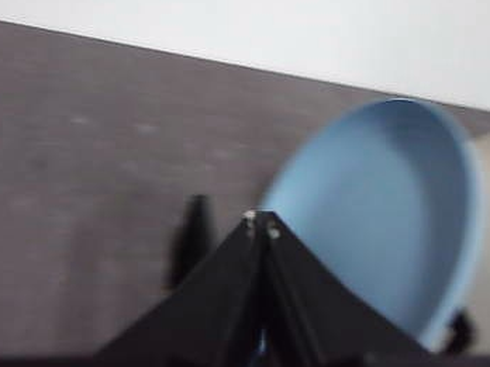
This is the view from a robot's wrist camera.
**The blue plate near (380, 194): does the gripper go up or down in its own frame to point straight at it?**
down

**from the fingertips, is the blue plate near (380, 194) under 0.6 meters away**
yes

